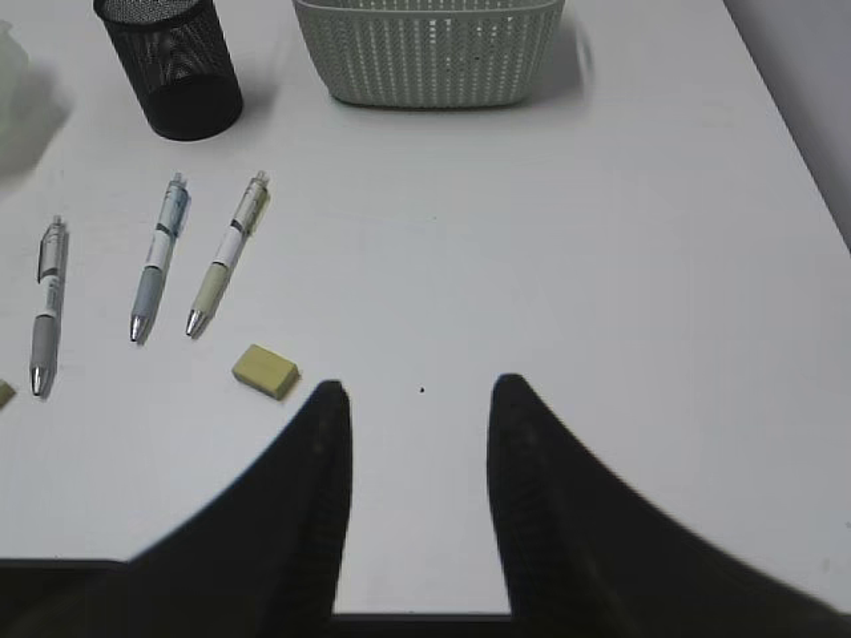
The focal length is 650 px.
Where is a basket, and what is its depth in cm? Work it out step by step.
Location: (426, 53)
Opposite edges: (310, 55), (545, 55)
Apparent size = 545 - 310 = 235 px
Actual size ~ 18.0 cm
Depth = focal length * actual size / apparent size = 650 * 18.0 / 235 = 49.8 cm
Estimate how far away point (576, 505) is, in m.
0.078
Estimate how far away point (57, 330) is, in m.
0.410
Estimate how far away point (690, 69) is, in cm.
55.2
